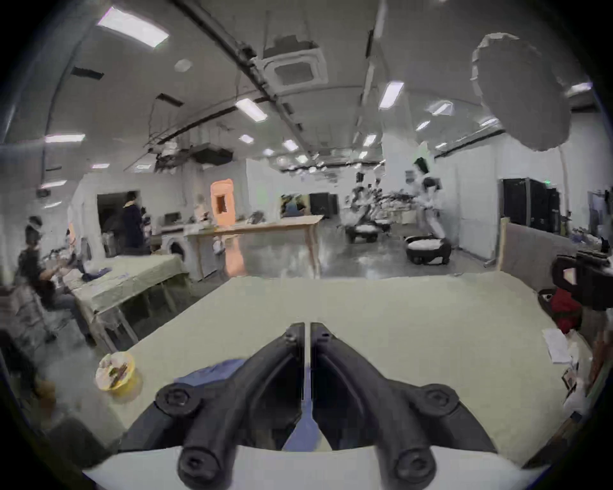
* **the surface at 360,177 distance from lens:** 364 cm
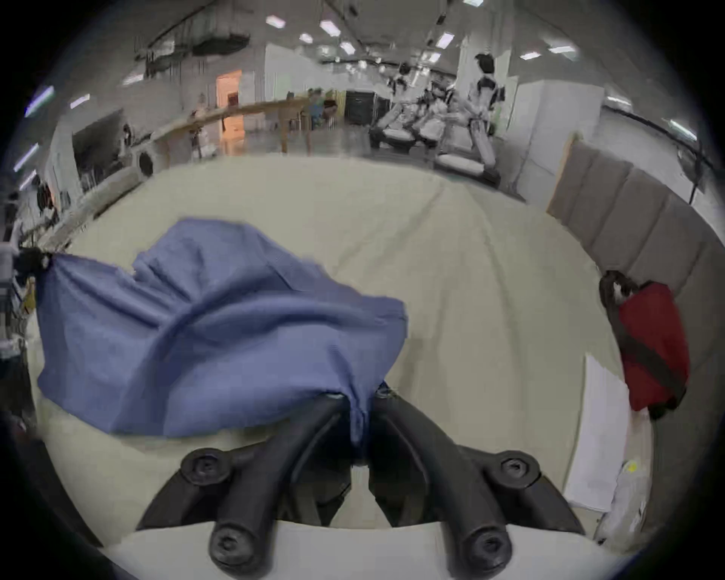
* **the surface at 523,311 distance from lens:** 25 cm
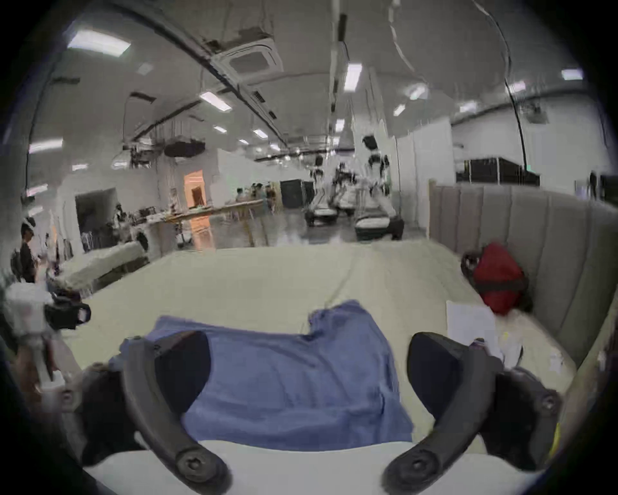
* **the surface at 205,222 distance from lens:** 671 cm
